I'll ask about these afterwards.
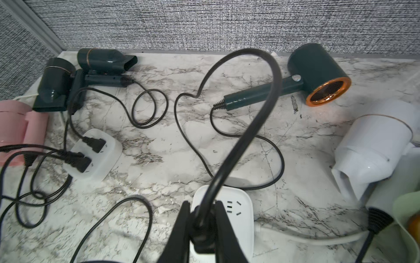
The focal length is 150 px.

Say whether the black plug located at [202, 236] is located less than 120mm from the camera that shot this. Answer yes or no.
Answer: yes
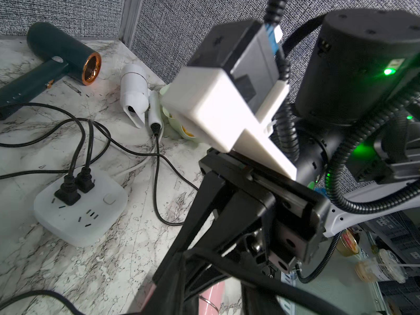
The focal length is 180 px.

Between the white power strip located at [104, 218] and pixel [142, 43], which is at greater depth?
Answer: pixel [142, 43]
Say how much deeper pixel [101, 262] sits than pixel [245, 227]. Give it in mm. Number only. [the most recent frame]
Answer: 153
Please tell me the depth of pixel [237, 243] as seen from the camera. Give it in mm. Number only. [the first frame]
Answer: 64
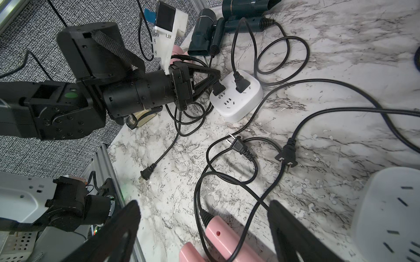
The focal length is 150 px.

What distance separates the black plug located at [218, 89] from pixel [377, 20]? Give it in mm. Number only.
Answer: 289
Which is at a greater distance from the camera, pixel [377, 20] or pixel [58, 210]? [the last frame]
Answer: pixel [58, 210]
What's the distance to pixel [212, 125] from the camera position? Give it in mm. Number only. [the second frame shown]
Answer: 66
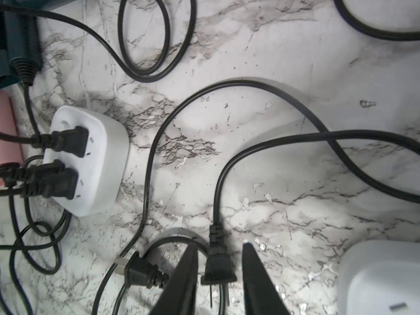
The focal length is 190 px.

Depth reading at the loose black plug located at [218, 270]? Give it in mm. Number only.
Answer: 155
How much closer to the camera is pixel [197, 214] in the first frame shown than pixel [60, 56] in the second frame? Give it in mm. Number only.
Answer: 282
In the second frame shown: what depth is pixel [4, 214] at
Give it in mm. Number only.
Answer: 225
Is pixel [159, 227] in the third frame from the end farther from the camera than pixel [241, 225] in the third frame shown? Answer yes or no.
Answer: yes
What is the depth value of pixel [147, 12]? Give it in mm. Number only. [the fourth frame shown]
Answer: 207
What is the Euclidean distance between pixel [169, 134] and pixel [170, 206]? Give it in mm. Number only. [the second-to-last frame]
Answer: 177
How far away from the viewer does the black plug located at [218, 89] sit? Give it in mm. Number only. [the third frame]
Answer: 306
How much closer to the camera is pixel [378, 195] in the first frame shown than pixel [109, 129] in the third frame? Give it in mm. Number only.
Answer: 431
